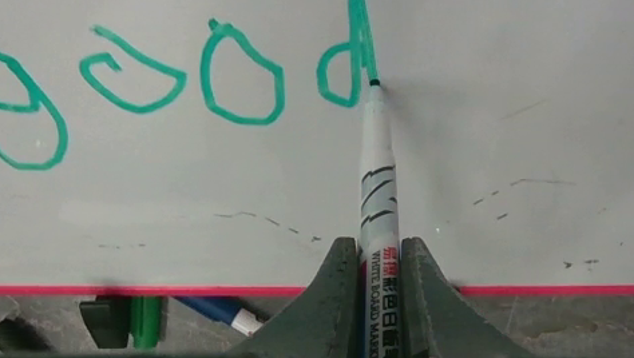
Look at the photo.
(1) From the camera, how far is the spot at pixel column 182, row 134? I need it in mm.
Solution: 202
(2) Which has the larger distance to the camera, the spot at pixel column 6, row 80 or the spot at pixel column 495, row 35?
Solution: spot at pixel column 6, row 80
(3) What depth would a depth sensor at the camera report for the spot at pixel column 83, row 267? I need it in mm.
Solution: 262
